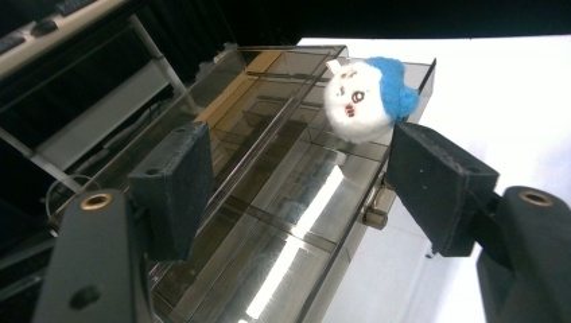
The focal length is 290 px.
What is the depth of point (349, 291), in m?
0.215
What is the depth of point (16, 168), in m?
1.259
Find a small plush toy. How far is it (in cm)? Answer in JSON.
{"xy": [372, 100], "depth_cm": 17.8}
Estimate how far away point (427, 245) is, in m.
0.218
